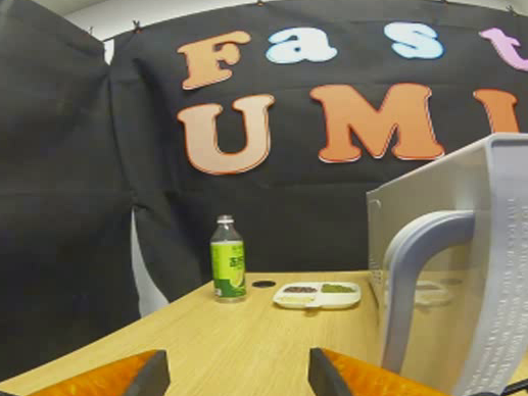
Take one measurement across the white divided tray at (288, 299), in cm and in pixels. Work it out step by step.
True size ≈ 17.1 cm
Edges: (274, 294), (361, 294)
Apparent size = 361 - 274 = 87 px
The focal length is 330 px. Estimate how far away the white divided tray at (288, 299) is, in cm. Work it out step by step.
Depth = focal length * true size / apparent size = 330 * 17.1 / 87 = 64.9 cm
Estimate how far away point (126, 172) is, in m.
1.091
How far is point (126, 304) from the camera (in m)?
1.059
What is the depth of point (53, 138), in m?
0.805
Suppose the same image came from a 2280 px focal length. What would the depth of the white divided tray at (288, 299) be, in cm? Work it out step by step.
Depth = focal length * true size / apparent size = 2280 * 17.1 / 87 = 448.1 cm
